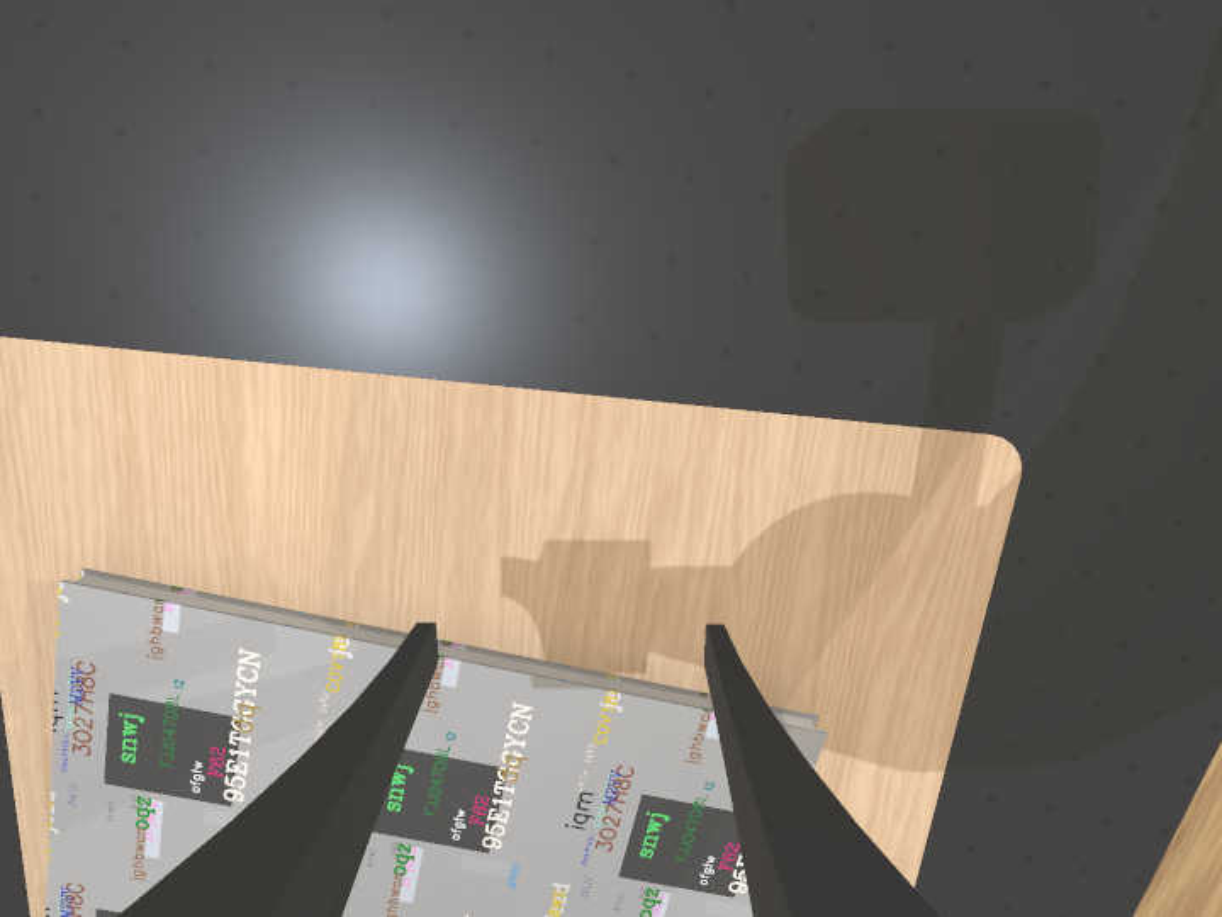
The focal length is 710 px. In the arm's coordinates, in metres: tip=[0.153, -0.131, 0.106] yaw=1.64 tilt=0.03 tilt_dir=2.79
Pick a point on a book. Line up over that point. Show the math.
Book: at (465, 797)
Spot straight below the gripper: (577, 570)
Offset right in the image: about -0.036 m
Offset up in the image: about -0.074 m
Image right, in the arm's axes = (cos(yaw), sin(yaw)) = (cos(1.64), sin(1.64)) = (-0.069, 0.998)
Image up, in the arm's axes = (-sin(yaw), cos(yaw)) = (-0.998, -0.069)
Move = offset right * image right + offset up * image up = -0.036 * (-0.069, 0.998) + (-0.074) * (-0.998, -0.069) = (0.076, -0.031) m
Target = tip + move = (0.153, -0.131) + (0.076, -0.031) = (0.229, -0.162) m
Length of the move = sqrt(0.076^2 + (-0.031)^2) = 0.082 m
Lined up already (within 0.02 m)? 0.082 >= 0.02, so no
